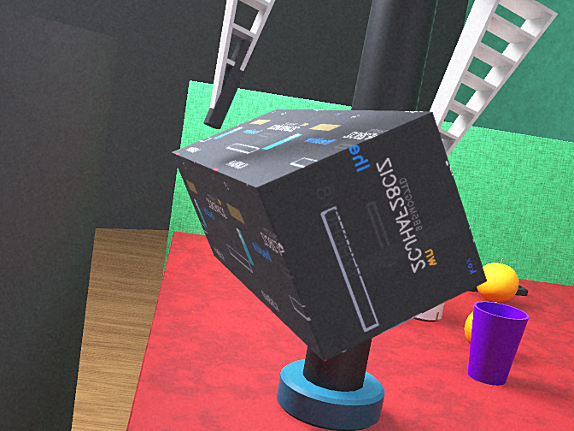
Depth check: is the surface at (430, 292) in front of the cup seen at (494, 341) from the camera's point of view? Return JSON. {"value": true}
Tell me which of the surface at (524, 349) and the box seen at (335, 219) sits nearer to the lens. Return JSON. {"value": "box seen at (335, 219)"}
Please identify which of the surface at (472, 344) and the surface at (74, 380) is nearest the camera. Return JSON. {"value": "surface at (472, 344)"}
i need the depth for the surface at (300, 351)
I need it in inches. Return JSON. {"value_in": 40.1}
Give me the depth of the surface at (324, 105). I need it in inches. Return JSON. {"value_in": 61.9}
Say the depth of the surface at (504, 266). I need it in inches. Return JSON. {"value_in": 56.4}
